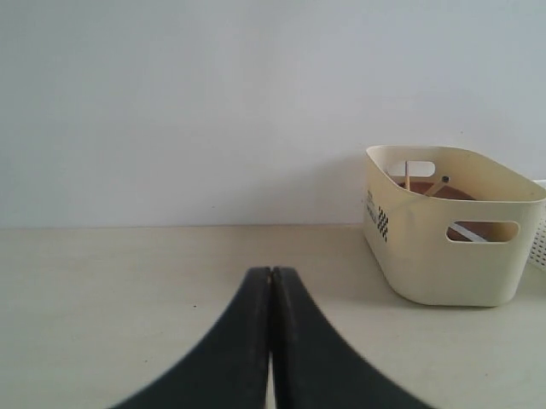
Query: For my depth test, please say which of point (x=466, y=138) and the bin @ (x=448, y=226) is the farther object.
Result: point (x=466, y=138)
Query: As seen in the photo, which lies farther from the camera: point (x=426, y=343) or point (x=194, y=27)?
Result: point (x=194, y=27)
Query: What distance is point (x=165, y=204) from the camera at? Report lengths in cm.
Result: 68.4 centimetres
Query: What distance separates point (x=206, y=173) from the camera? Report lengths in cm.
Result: 67.0 centimetres
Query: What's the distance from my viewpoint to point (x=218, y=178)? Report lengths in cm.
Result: 67.4 centimetres
